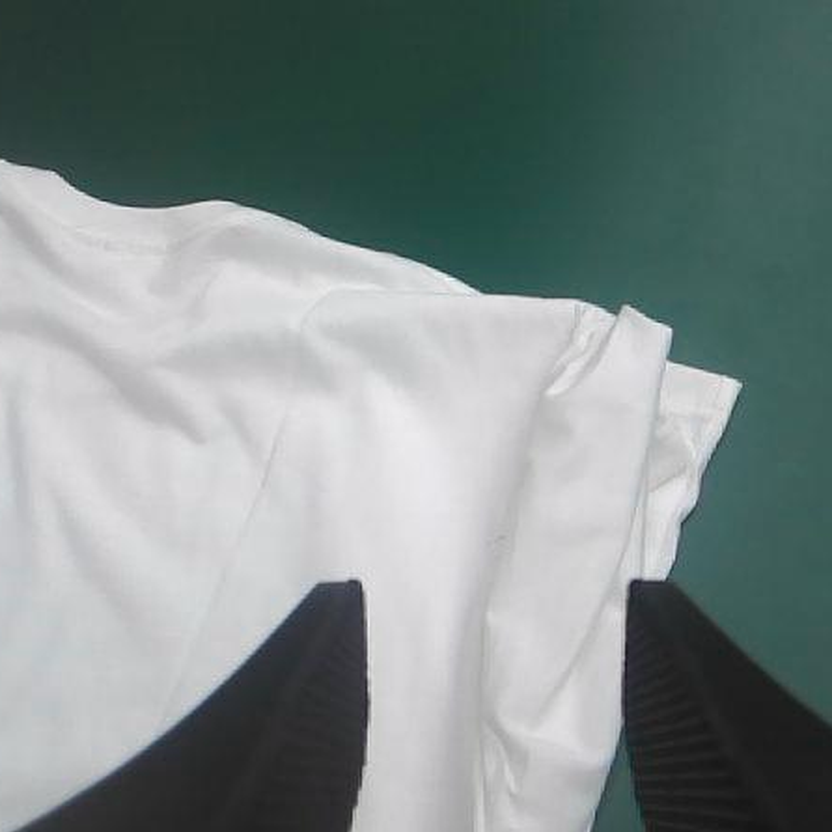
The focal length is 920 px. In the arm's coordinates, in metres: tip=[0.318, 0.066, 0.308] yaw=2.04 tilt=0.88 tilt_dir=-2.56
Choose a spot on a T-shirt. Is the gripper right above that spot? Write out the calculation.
T-shirt: at (163, 428)
Where the gripper would land: (555, 817)
Gap right in the picture ≈ -0.173 m
Gap up in the picture ≈ 0.162 m
Picture right, in the arm's axes = (cos(yaw), sin(yaw)) = (cos(2.04), sin(2.04)) = (-0.452, 0.892)
Picture up, in the arm's axes = (-sin(yaw), cos(yaw)) = (-0.892, -0.452)
Move = gap right · picture right + gap up · picture up = -0.173 · (-0.452, 0.892) + 0.162 · (-0.892, -0.452) = (-0.066, -0.228) m
Goal = tip + move = (0.318, 0.066) + (-0.066, -0.228) = (0.252, -0.162) m
Length of the move = √((-0.066)² + (-0.228)²) = 0.237 m
Lined up (within 0.02 m)? 0.237 ≥ 0.02, so no
